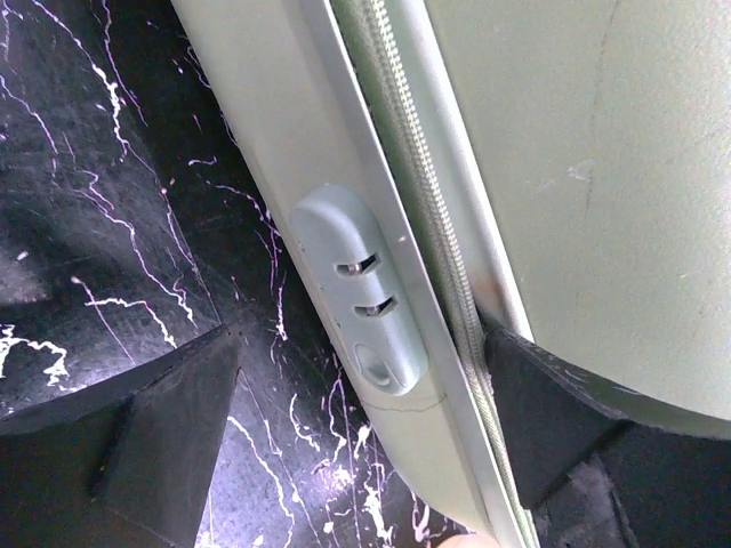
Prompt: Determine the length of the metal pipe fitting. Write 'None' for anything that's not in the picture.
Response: None

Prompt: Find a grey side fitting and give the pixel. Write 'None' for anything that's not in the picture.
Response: (361,291)

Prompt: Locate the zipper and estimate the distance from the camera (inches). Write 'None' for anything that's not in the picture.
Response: (423,195), 4.9 in

